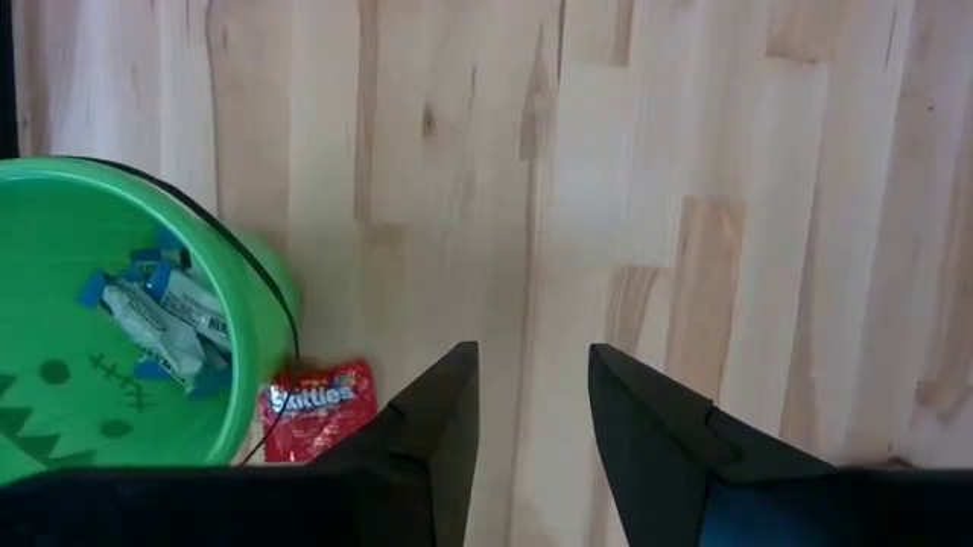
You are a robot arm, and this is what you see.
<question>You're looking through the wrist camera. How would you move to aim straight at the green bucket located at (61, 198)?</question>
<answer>20.7 centimetres to the left and 1.4 centimetres up should do it.</answer>
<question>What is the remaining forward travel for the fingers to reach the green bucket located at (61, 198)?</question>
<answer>The green bucket located at (61, 198): 12.4 centimetres.</answer>
